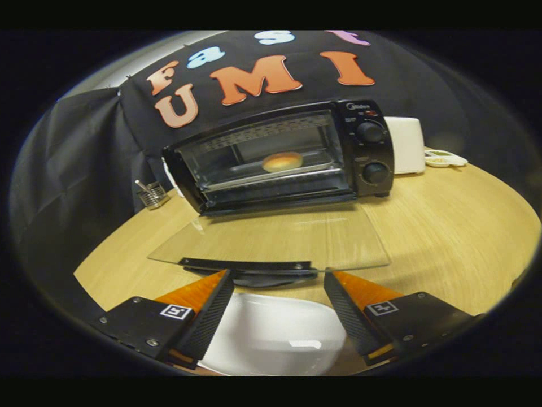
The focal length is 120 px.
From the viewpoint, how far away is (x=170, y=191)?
58.7cm

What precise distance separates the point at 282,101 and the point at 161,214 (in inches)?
35.44

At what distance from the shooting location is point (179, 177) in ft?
1.000

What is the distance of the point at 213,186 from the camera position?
36.2 centimetres

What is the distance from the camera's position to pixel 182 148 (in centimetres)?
27.6

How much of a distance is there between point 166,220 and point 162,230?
0.069m

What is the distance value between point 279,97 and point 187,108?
0.621 metres

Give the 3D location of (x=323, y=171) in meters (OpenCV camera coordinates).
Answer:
(0.158, -0.094, 0.332)

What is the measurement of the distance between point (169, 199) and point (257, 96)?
0.808 meters

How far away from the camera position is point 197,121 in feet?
1.919

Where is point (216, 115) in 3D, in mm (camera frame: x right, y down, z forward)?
(-348, -588, 599)

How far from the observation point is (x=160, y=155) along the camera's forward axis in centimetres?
52.8

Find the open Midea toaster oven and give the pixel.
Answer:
[283, 156]

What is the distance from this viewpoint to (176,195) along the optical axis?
0.523 metres

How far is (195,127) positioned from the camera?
1.982ft
